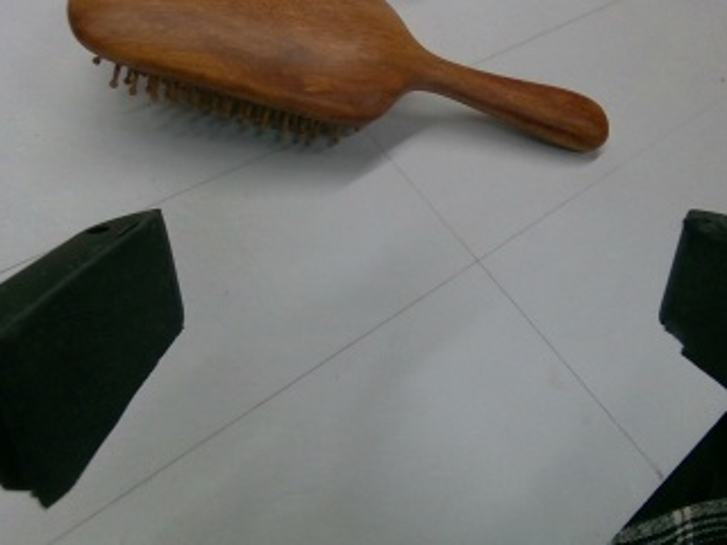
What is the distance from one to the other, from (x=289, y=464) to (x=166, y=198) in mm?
117

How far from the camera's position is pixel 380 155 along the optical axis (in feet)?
0.751

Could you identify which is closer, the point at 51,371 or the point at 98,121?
the point at 51,371

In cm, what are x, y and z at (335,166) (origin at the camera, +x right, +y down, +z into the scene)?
(-1.3, -4.8, 22.3)

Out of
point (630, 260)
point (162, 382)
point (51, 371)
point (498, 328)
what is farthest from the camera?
point (630, 260)

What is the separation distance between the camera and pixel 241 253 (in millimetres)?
198

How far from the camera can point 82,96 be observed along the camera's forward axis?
22.4cm

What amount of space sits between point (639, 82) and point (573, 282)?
0.480 ft

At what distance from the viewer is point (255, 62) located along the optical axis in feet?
0.626

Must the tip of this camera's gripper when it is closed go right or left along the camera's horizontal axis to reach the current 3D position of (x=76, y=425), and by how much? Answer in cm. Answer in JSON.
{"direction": "left", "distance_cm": 4.8}

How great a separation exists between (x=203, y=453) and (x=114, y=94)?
0.165m

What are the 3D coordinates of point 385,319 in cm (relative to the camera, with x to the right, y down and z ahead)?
(0.9, 1.8, 19.3)

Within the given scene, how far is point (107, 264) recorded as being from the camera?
0.072 metres

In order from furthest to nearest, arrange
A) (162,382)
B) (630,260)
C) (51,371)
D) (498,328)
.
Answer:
1. (630,260)
2. (498,328)
3. (162,382)
4. (51,371)

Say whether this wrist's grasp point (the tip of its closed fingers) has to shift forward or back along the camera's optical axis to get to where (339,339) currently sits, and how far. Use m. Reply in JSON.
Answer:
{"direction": "forward", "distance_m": 0.079}

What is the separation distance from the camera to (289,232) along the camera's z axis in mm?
205

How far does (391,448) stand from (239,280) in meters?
0.085

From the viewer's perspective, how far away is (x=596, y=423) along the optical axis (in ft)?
0.600

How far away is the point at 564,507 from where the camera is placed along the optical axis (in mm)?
168

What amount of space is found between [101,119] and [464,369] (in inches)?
7.40

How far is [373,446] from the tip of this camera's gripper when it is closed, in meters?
0.090

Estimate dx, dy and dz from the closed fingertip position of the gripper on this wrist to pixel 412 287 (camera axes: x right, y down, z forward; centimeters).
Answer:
(1.0, 1.1, 9.3)

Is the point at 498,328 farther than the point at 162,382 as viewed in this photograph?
Yes

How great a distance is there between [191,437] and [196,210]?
0.090m

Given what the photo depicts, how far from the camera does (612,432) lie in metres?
0.182

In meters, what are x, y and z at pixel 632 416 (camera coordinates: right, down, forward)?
(0.105, 0.056, 0.186)

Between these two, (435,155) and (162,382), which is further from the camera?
(435,155)
